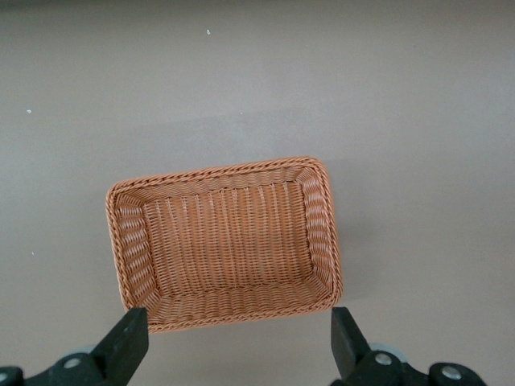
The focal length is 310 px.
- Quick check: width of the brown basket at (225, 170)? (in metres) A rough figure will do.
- About 0.24 m across.
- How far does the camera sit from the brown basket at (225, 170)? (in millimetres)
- It's 470 mm away.
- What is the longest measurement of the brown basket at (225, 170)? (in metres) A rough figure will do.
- About 0.34 m.
